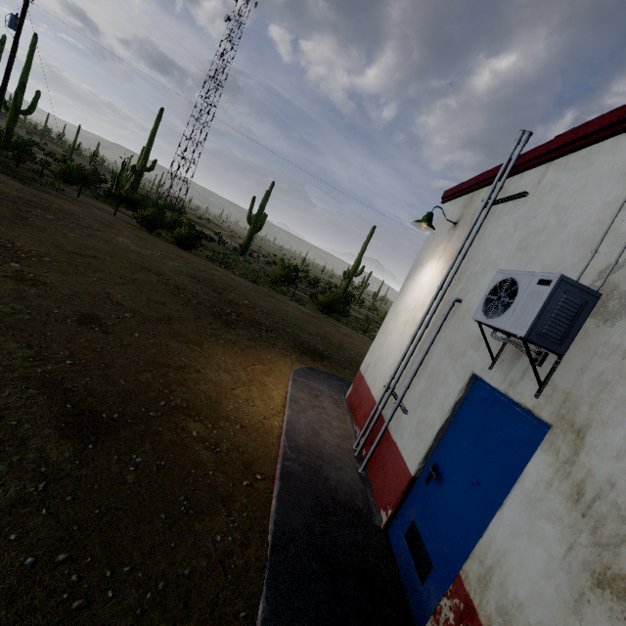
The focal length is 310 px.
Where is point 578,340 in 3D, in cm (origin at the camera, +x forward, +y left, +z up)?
(242, -205, -22)

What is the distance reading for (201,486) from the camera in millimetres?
3244

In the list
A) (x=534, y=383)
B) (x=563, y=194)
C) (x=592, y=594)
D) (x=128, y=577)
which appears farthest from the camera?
(x=563, y=194)

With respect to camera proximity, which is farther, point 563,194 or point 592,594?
point 563,194

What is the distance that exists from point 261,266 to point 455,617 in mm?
37816

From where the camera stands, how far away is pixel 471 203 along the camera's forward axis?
209 inches

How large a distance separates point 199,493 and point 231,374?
2859 millimetres

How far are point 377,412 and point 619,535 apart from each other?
3693 mm

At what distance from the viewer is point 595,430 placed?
204 centimetres

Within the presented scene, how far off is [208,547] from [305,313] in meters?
14.6

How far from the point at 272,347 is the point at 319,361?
1.58 metres

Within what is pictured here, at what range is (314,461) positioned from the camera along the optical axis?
176 inches

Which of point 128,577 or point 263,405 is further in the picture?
point 263,405

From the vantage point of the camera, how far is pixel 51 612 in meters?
1.88

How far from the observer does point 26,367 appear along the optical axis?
3.69m

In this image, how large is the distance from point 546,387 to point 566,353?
0.31 meters

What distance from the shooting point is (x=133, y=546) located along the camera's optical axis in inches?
96.6

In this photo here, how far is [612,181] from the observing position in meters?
2.76

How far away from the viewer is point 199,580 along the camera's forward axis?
2412 mm

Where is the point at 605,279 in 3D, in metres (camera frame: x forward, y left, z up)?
(2.41, -2.26, 0.26)

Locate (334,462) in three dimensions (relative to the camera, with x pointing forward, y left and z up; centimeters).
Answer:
(465, -31, -222)

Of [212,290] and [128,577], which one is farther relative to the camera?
[212,290]

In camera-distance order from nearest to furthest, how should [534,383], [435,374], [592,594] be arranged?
[592,594]
[534,383]
[435,374]
